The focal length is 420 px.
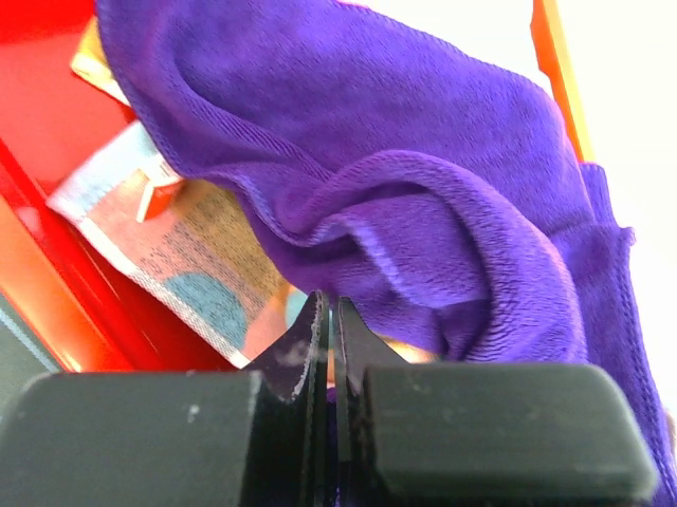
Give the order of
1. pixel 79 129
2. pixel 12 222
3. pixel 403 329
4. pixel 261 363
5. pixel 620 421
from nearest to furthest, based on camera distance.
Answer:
pixel 620 421 < pixel 261 363 < pixel 12 222 < pixel 403 329 < pixel 79 129

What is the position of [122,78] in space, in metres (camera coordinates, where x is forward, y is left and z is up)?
(0.173, 0.091, 0.075)

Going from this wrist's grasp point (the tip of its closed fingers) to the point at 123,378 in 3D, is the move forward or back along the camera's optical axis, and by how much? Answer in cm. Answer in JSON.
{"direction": "back", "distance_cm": 11.6}

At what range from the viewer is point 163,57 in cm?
16.6

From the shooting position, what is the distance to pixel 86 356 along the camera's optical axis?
12.3 centimetres

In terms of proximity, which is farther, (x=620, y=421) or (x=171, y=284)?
(x=171, y=284)

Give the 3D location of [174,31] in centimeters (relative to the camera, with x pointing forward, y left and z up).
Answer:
(16.8, 6.8, 9.2)

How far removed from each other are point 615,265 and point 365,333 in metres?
0.14

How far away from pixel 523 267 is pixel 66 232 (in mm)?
182

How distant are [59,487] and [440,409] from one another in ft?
0.09

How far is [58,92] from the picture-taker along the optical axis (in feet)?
0.56

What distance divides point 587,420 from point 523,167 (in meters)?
0.17

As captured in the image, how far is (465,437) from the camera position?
3.1cm

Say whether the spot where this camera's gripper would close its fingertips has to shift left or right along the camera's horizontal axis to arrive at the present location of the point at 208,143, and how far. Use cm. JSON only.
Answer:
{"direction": "left", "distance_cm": 5.2}

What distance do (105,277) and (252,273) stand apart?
0.216ft

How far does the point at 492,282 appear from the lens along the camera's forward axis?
0.14 meters

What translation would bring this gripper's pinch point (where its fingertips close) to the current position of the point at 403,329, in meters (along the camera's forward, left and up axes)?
(0.006, -0.027, -0.009)

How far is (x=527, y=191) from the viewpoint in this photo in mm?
183

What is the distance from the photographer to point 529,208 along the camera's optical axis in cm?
18.6

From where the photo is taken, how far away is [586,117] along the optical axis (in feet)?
0.86

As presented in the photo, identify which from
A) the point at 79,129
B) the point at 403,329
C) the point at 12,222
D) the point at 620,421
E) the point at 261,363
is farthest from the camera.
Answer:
the point at 79,129

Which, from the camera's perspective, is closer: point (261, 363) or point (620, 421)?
point (620, 421)

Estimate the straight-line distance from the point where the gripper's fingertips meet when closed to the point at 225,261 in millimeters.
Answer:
77

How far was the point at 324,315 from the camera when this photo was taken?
0.12 metres

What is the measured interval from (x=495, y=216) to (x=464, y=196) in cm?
1.2

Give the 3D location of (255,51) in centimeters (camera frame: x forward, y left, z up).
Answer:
(17.2, 3.5, 8.6)
